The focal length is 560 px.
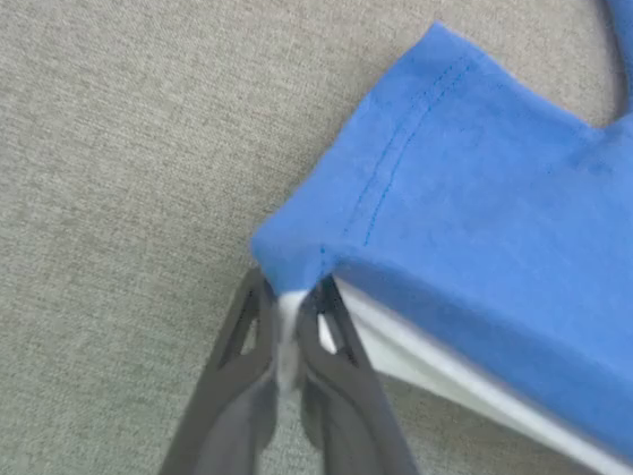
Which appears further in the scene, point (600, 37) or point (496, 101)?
point (600, 37)

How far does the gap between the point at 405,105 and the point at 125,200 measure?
0.315ft

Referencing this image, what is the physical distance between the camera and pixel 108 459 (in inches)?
5.61

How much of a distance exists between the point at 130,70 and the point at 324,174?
0.213 feet

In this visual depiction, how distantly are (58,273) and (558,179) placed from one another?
17.0 centimetres

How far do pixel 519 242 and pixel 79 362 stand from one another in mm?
141

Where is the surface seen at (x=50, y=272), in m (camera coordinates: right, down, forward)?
(-0.072, 0.009, 0.144)

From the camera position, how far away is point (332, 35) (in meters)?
0.189

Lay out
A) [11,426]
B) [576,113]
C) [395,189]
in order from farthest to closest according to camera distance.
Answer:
[576,113] > [395,189] > [11,426]

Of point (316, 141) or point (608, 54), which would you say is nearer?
point (316, 141)

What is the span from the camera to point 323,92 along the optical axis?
0.602ft

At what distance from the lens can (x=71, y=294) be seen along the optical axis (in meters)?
0.145

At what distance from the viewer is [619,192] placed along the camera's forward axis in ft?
0.706

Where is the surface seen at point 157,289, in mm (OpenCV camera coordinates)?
(-45, 15, 154)

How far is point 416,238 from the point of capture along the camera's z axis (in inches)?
6.69

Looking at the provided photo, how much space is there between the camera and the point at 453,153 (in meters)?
0.191

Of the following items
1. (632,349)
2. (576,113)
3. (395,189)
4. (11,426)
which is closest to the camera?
(11,426)

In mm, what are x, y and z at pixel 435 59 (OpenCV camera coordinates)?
(40, -61, 196)

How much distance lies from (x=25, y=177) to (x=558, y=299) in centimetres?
16.9

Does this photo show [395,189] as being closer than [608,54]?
Yes

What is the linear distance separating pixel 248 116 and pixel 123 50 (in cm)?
4.2

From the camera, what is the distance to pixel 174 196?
159mm

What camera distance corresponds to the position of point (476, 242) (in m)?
0.180
